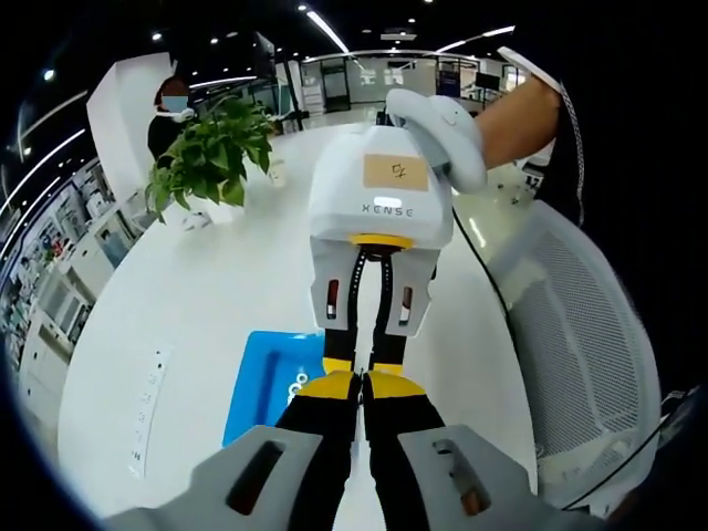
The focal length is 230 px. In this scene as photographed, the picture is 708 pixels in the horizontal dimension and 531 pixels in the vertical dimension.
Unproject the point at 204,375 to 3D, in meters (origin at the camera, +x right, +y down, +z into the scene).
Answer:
(-0.242, 0.169, 0.280)

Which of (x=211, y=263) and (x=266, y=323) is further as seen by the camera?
(x=211, y=263)

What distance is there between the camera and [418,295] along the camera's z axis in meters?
0.154

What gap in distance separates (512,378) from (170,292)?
0.676 metres

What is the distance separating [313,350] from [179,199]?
535 millimetres

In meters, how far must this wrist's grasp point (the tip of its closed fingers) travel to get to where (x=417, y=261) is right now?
0.078

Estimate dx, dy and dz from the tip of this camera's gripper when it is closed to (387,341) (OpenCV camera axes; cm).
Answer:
(1.7, -0.7, 4.1)

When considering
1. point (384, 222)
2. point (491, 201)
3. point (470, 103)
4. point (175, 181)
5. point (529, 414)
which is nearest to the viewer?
point (384, 222)

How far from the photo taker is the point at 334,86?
4.553 metres

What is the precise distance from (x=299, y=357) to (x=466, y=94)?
5959 millimetres

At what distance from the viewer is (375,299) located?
0.363 meters

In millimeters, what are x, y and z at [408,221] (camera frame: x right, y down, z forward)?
(18, -17, 83)

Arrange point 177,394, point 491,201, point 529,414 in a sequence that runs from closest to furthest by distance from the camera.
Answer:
point 529,414 < point 177,394 < point 491,201

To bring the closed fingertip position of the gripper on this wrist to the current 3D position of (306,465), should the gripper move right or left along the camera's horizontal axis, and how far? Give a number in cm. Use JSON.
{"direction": "left", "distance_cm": 1.6}

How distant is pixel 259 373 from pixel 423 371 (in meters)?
0.216

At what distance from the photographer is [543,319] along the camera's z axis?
0.264m

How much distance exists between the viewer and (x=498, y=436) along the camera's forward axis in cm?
18.8

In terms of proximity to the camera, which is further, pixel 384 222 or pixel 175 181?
pixel 175 181

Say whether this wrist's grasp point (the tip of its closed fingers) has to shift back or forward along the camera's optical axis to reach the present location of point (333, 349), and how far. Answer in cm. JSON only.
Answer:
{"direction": "forward", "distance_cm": 4.2}

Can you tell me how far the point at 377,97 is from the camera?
465.9cm

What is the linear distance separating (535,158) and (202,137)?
233.8 centimetres

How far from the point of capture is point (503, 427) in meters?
0.194

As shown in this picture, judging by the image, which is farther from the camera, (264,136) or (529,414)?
(264,136)

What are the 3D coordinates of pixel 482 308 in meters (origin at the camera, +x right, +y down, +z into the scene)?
(0.193, 0.063, 0.325)

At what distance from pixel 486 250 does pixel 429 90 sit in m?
5.016

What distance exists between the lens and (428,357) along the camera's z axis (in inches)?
11.18

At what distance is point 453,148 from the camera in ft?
0.279
